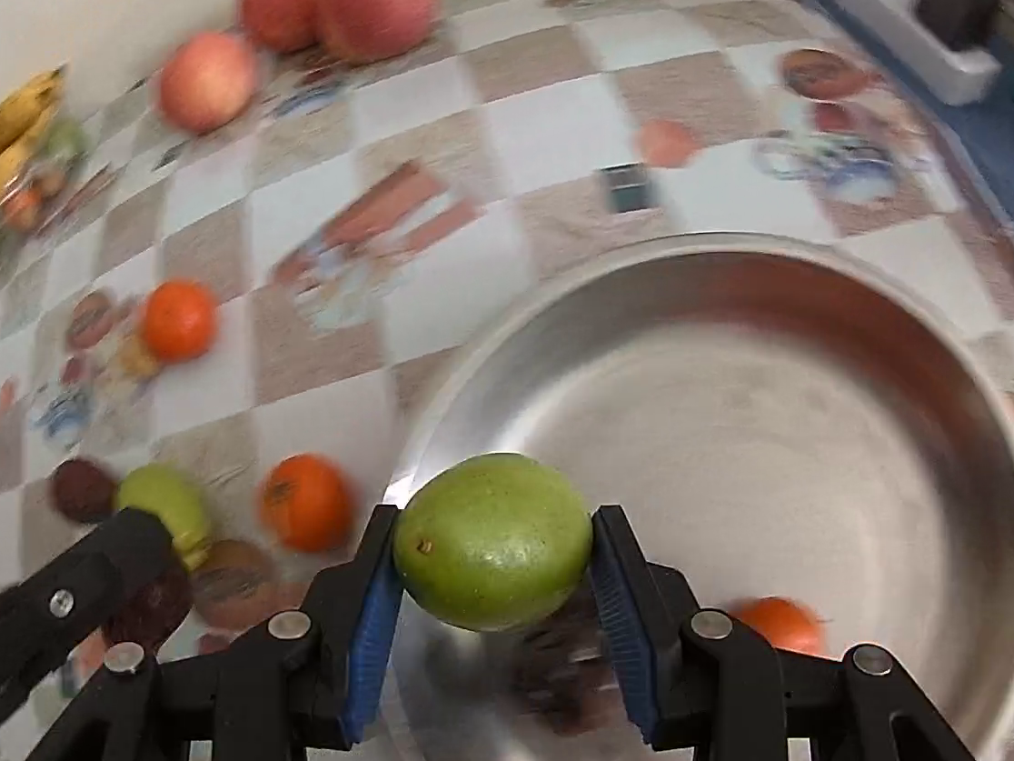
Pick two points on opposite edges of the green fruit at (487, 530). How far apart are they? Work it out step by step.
Actual span ≈ 3.1 cm
Opposite edges: (455, 466), (532, 622)
Span in the image = √((532 − 455)² + (622 − 466)²) = 174 px
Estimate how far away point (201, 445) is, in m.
0.227
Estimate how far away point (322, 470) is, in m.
0.183
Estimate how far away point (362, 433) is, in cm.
21.2
